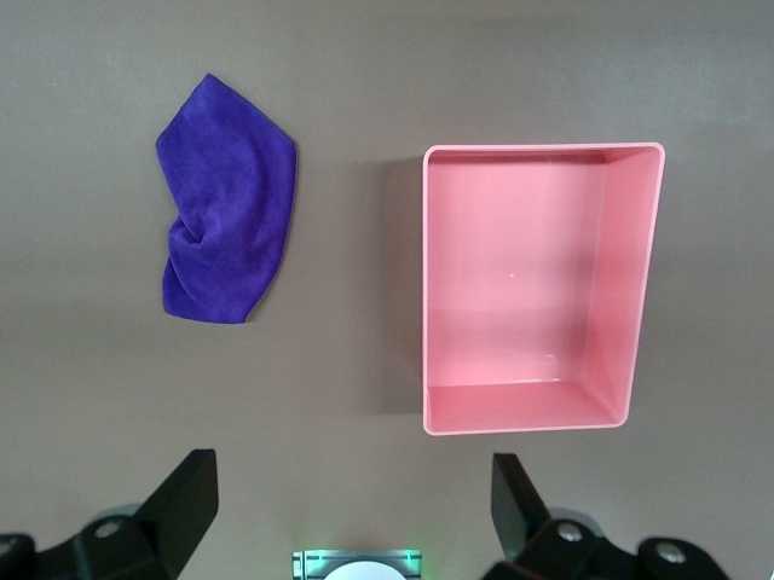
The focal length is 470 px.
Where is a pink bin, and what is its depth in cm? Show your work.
Location: (538, 230)
Edge pixels: (423, 289), (645, 289)
Apparent span = 645 - 423 = 222 px
Physical span: about 25.0 cm
Depth = focal length * physical span / apparent span = 470 * 25.0 / 222 = 52.9 cm
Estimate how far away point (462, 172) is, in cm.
55.3
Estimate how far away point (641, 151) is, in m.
0.487
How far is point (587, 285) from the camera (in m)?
0.599
